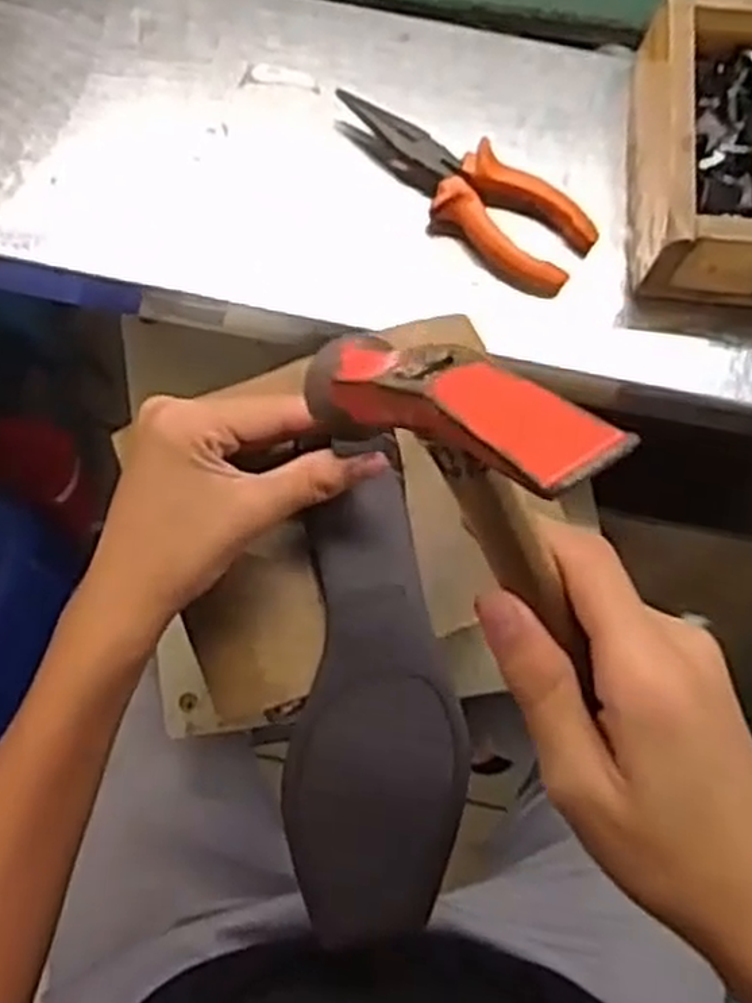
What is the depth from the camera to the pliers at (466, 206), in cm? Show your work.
Edge pixels: (350, 112), (567, 272)
Real size parallel to the image plane ≈ 14.4 cm
Apparent size = √((567 − 350)² + (272 − 112)²) = 270 px
Focal length ≈ 990 px
Depth = focal length × real size ÷ apparent size = 990 × 14.4 ÷ 270 = 52.8 cm
